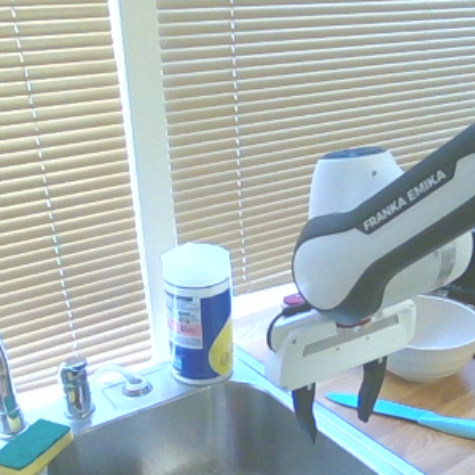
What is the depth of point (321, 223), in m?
0.548
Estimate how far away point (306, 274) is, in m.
0.555
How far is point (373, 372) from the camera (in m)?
0.772
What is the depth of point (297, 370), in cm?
69.8
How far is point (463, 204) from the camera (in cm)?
44.0
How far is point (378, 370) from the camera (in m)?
0.775
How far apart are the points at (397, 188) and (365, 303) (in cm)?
10.4
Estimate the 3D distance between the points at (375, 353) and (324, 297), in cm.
23.4
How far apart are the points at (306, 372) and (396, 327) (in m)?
0.131
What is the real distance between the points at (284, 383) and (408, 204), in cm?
28.8
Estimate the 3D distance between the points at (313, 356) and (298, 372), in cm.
2.4
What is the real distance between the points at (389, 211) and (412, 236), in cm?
2.6
